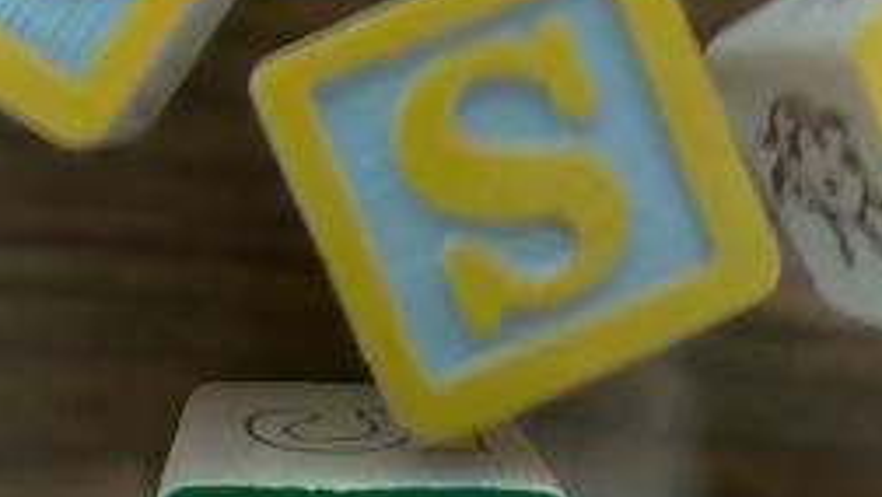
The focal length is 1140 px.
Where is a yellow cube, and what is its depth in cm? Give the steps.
Pixel: (491, 117)
Opposite edges: (327, 262), (712, 95)
Apparent size = √((712 − 327)² + (262 − 95)²) = 420 px
Real size ≈ 3.0 cm
Depth = focal length × real size ÷ apparent size = 1140 × 3.0 ÷ 420 = 8.1 cm
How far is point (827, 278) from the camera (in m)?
0.11
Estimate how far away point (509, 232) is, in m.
0.08
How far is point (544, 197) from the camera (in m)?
0.08
